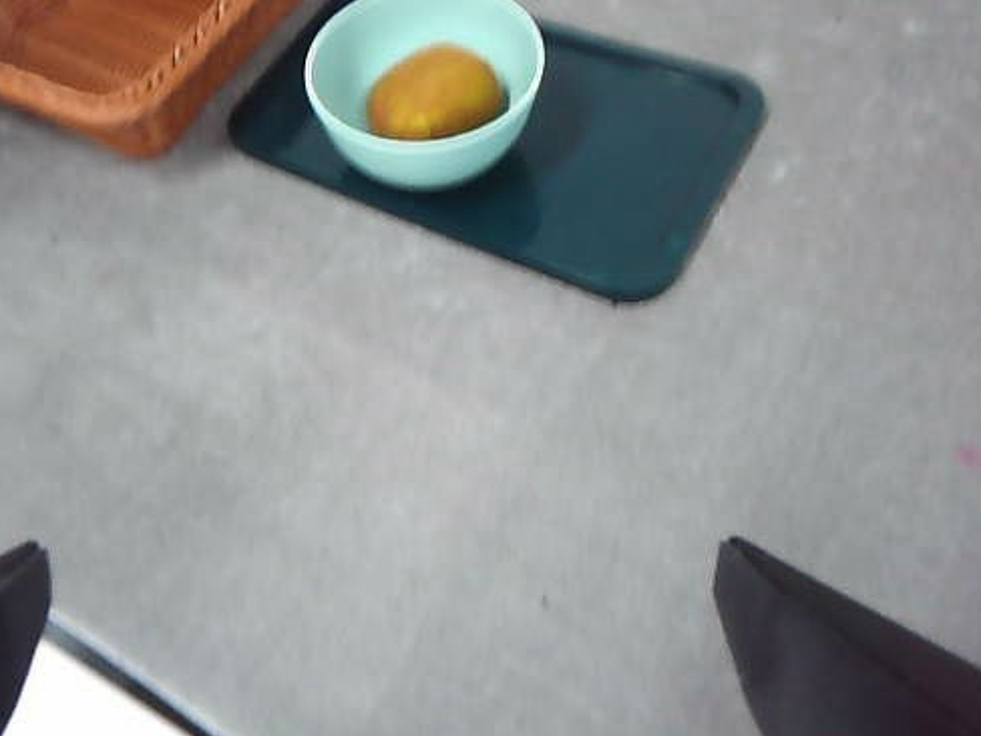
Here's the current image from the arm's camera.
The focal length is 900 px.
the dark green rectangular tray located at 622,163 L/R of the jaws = right
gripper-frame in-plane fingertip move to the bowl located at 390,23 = right by 0.5 centimeters, then up by 6.0 centimeters
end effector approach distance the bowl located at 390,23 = 42.1 centimeters
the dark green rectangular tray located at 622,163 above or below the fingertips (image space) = above
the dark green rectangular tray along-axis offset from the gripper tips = 37.9 centimeters
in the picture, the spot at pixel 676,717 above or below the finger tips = below
